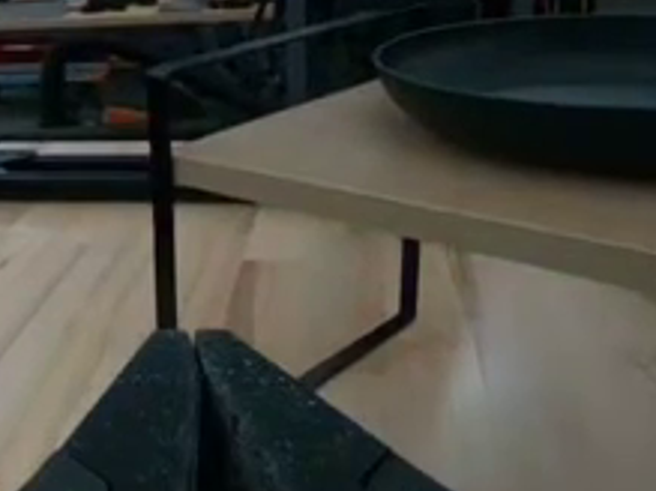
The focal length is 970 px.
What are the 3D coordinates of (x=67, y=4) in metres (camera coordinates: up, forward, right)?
(0.777, 3.011, -0.833)

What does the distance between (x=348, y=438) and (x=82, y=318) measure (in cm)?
52.2

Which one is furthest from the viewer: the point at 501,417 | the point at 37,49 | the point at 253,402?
the point at 37,49

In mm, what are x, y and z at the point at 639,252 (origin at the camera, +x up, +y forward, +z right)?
(-2, 286, 82)

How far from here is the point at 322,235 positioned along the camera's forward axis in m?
0.715

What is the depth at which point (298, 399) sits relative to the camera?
88 millimetres

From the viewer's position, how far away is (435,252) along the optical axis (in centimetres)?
68.8

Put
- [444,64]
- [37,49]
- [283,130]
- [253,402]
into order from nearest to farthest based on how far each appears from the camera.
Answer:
[253,402] → [283,130] → [444,64] → [37,49]

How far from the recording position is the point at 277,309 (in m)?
0.597

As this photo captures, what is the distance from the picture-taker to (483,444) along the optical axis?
471mm

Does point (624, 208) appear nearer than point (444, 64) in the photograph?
Yes

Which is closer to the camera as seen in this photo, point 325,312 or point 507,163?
point 507,163

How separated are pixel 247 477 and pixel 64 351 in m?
0.484

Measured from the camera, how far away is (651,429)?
0.489 metres

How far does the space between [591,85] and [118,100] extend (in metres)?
2.648

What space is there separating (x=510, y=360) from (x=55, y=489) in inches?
19.52

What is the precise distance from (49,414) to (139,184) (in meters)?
0.347

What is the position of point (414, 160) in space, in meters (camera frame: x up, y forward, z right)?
(0.031, 0.368, 0.030)

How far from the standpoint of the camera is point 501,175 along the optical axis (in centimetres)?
34.6

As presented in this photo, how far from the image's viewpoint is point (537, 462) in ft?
1.501

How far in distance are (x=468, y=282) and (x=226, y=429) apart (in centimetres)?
56.4

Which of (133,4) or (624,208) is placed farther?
(133,4)

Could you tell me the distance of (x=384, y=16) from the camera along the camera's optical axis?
690 millimetres
